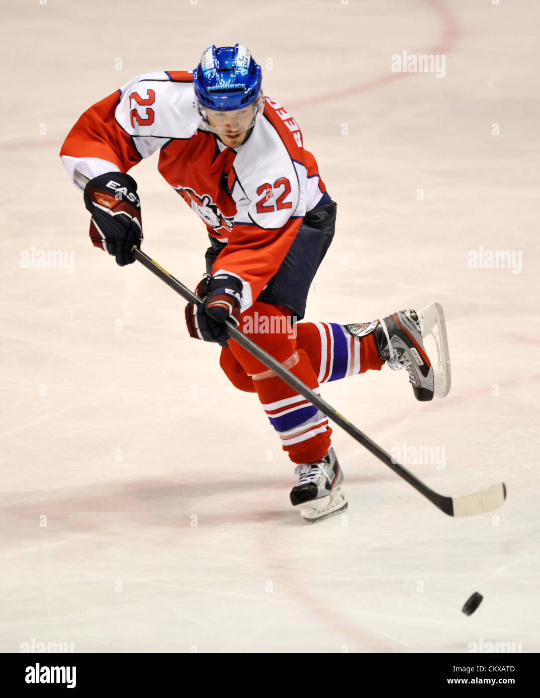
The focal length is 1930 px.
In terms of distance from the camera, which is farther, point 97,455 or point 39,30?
point 39,30

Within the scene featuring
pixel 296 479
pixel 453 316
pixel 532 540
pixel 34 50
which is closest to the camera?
pixel 532 540

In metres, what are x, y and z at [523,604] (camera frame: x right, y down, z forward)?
(0.55, 0.56, 4.20)

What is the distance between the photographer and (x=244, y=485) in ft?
18.5

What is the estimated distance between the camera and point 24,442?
237 inches

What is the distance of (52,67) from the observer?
13477 mm

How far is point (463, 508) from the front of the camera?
4.85m

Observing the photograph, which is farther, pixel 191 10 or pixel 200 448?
pixel 191 10

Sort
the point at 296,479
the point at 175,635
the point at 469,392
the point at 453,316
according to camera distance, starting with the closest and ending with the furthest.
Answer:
the point at 175,635 → the point at 296,479 → the point at 469,392 → the point at 453,316

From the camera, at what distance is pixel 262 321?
5.01 meters

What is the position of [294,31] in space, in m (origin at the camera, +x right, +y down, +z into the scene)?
(0.19, -2.40, 14.56)

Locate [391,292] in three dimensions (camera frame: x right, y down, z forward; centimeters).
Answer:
(53, -24, 833)

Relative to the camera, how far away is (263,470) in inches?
230

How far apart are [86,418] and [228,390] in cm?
72

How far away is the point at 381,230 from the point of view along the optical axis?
376 inches

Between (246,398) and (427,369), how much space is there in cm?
104

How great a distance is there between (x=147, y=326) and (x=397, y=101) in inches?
200

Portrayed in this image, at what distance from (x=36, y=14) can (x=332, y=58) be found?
8.01 ft

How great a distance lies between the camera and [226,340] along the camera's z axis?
4.73 metres

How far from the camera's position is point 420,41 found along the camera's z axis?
553 inches

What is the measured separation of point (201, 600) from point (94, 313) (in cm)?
366

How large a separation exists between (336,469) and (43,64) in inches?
343

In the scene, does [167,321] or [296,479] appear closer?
[296,479]
